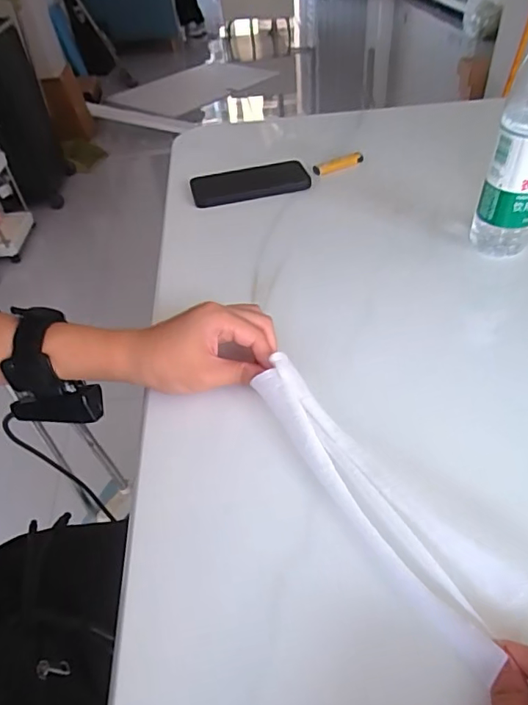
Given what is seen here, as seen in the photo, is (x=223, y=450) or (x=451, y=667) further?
(x=223, y=450)

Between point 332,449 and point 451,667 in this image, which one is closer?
point 451,667

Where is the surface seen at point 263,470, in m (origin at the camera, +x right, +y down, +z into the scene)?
(0.000, 0.089, 0.356)

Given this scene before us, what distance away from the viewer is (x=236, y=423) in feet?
1.287

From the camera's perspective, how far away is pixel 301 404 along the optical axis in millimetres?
363

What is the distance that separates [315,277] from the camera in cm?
67.8

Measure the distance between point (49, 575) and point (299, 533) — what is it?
328 mm

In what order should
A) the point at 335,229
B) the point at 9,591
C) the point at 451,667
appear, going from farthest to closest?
the point at 335,229 → the point at 9,591 → the point at 451,667

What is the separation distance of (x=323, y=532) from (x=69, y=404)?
25.2 cm

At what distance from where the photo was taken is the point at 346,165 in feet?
2.496

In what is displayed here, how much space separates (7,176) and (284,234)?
2.290 metres

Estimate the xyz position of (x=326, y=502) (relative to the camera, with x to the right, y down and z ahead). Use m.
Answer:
(0.044, 0.104, 0.322)

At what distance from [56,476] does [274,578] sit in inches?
54.22

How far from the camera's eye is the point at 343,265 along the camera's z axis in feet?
2.179

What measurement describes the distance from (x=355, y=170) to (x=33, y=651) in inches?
28.55

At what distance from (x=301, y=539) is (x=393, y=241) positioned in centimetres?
42.5

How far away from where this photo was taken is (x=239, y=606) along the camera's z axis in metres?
0.282

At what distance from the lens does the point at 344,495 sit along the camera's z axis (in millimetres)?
317

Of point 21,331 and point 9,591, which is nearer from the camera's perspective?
point 21,331

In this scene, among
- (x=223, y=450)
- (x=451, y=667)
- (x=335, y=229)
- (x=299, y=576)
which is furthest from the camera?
(x=335, y=229)

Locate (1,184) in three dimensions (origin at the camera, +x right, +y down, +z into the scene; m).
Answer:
(-1.221, -0.768, 2.472)

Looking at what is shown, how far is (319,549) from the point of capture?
29.7 cm

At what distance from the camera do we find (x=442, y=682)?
22.6cm
